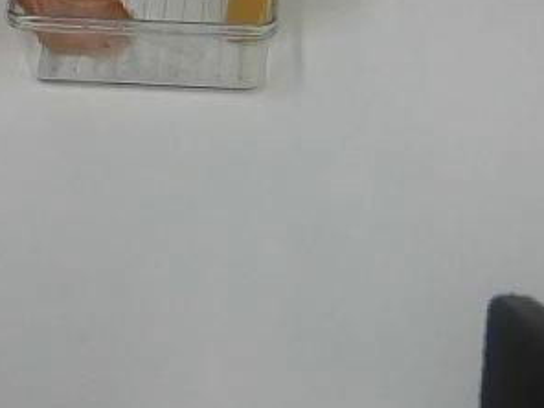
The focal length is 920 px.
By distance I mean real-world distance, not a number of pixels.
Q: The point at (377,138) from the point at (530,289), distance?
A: Around 101 millimetres.
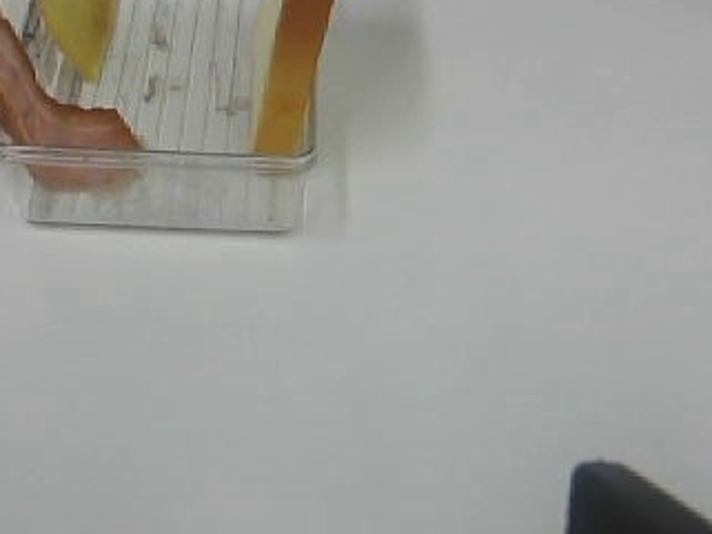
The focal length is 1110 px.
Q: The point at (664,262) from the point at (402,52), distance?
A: Around 168 millimetres.
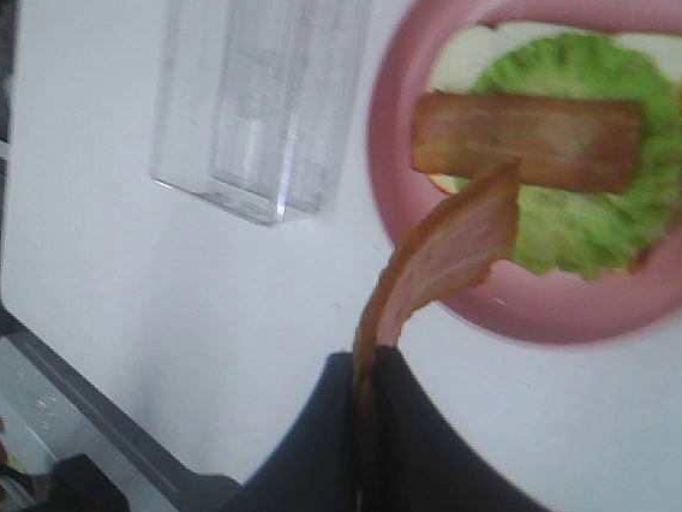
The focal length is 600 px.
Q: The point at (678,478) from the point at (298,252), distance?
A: Around 268 millimetres.
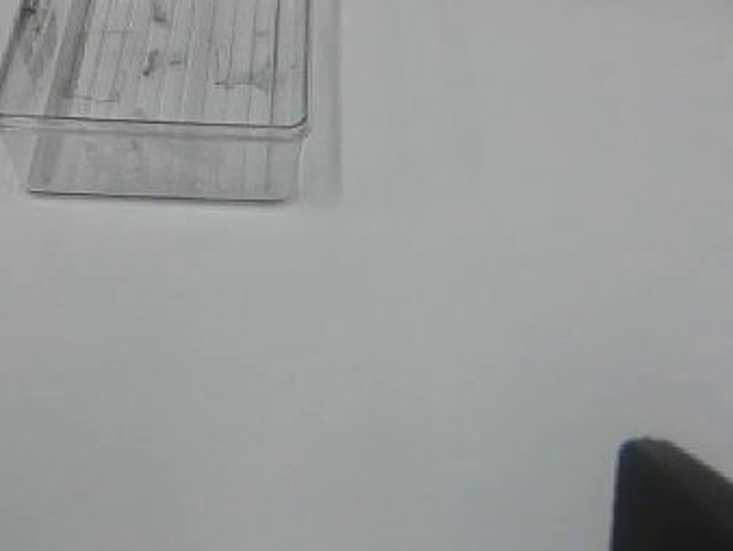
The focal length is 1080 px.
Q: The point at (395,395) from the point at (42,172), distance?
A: Around 180 millimetres.
